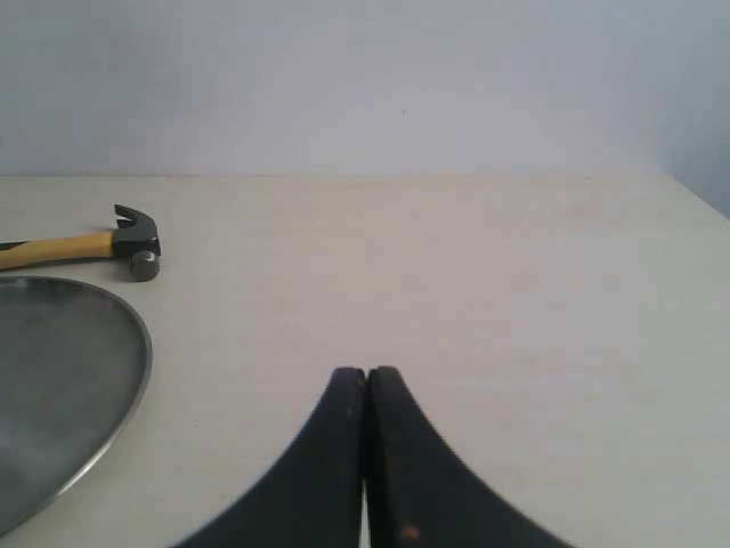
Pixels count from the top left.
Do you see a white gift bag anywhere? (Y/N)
N
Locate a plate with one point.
[136, 377]
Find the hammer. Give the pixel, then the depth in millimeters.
[128, 236], 521 millimeters
